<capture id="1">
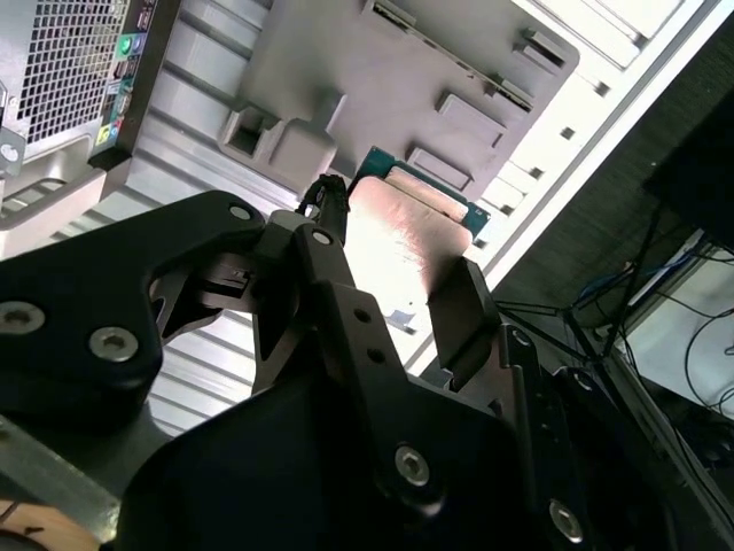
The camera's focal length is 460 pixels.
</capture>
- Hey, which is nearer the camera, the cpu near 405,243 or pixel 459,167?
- the cpu near 405,243
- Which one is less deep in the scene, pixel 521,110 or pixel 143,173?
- pixel 521,110
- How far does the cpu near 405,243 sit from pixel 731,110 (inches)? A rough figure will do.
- approx. 54 inches
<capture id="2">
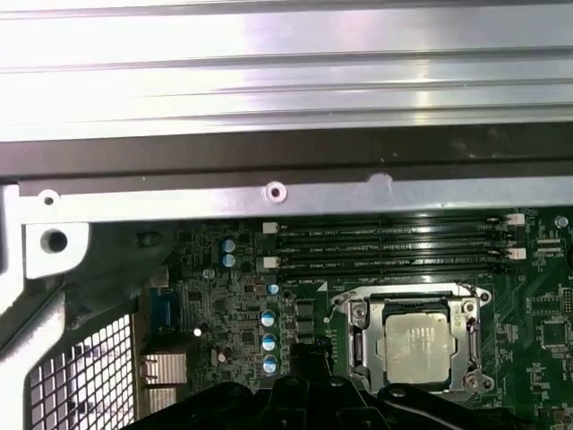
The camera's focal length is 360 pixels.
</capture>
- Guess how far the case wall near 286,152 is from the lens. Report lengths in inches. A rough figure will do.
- approx. 3 inches
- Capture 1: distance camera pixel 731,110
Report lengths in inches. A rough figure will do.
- approx. 44 inches
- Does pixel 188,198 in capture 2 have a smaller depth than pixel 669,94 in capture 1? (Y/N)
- Y
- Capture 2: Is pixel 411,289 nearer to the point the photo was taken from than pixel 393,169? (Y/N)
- N
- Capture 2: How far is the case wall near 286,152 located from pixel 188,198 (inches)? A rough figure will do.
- approx. 1 inch
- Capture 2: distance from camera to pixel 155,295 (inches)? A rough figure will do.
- approx. 9 inches
